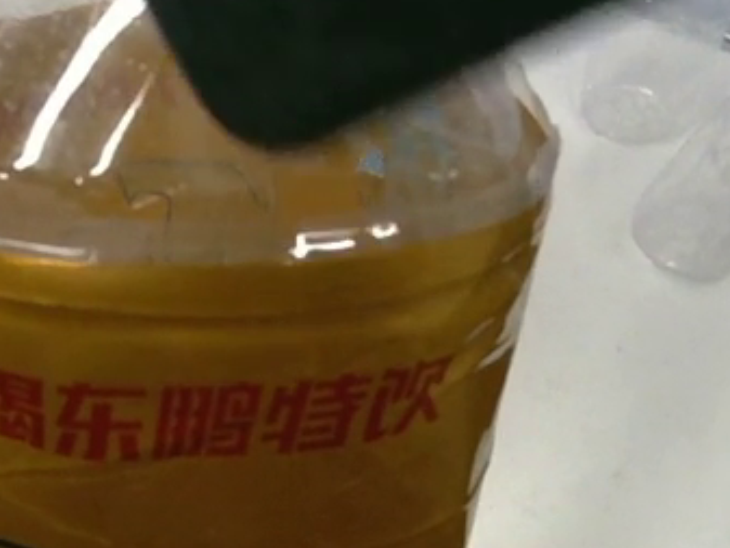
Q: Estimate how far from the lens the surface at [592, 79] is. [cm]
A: 64.0 cm
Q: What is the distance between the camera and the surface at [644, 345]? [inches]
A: 19.7 in
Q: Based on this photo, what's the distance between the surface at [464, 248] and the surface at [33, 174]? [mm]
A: 29 mm
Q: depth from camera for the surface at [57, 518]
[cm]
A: 6.2 cm
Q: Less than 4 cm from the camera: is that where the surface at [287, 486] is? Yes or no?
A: no
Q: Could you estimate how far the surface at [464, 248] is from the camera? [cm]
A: 6.5 cm
